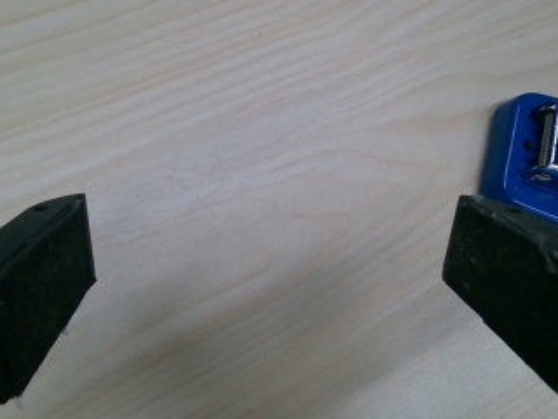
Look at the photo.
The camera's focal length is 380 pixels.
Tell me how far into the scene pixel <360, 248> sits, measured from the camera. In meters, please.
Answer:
0.131 m
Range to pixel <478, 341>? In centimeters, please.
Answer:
12.6 cm
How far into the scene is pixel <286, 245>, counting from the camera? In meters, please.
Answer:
0.129 m
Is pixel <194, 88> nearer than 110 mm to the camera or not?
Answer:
no
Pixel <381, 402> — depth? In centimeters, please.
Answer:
11.6 cm
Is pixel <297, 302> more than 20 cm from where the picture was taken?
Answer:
no
